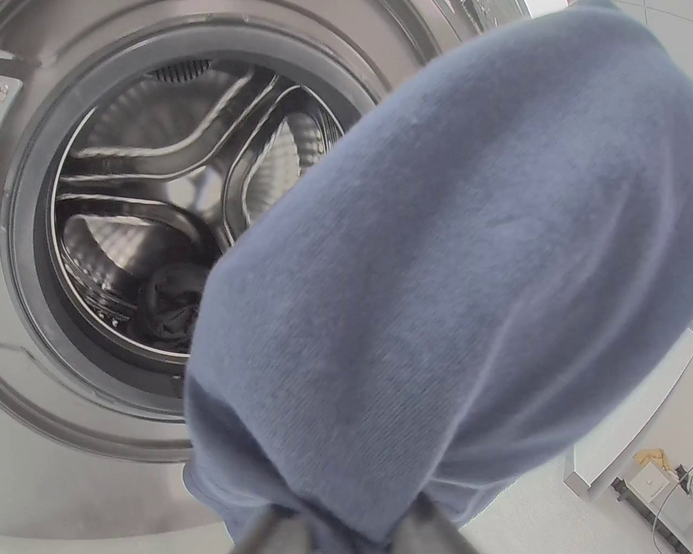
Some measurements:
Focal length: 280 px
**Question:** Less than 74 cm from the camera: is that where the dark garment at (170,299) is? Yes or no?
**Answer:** yes

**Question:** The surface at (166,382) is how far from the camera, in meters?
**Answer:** About 0.245 m.

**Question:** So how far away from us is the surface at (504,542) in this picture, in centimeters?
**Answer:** 55.0 cm, roughly.

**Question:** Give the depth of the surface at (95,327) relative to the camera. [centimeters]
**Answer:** Maybe 20.5 cm.

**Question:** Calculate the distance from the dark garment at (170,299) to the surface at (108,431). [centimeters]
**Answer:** Roughly 16.6 cm.

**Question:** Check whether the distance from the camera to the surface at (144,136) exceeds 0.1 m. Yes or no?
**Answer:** yes

